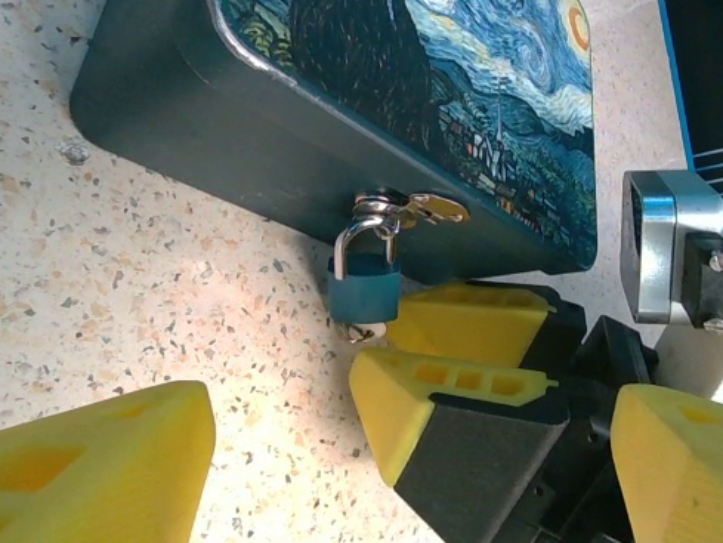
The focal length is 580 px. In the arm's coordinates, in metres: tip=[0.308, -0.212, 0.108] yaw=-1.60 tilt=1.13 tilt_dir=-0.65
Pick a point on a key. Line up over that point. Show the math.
Key: pixel (360, 330)
Going straight down, the gripper lands at: (128, 408)
Offset right in the picture ≈ 0.070 m
Offset up in the picture ≈ 0.028 m
Picture right, in the arm's axes = (cos(yaw), sin(yaw)) = (cos(-1.60), sin(-1.60)) = (-0.029, -1.000)
Picture up, in the arm's axes = (-sin(yaw), cos(yaw)) = (1.000, -0.029)
Move = offset right · picture right + offset up · picture up = 0.070 · (-0.029, -1.000) + 0.028 · (1.000, -0.029) = (0.026, -0.071) m
Goal = tip + move = (0.308, -0.212) + (0.026, -0.071) = (0.334, -0.283) m
Distance to move = √(0.026² + (-0.071)²) = 0.076 m
Lined up before the move (within 0.02 m)? 0.076 ≥ 0.02, so no
